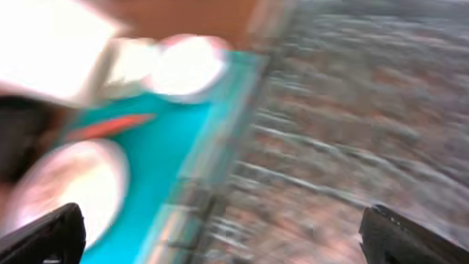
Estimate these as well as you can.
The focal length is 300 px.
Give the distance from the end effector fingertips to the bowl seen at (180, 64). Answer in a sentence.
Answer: Right now, the bowl seen at (180, 64) is 41.0 centimetres from the gripper tips.
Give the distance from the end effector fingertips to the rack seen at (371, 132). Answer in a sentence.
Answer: Right now, the rack seen at (371, 132) is 30.4 centimetres from the gripper tips.
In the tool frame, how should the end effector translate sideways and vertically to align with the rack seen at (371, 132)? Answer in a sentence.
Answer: It's 17.2 centimetres to the right and 9.3 centimetres down in the gripper's frame.
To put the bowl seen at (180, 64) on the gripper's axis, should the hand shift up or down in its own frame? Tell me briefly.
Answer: It's down.
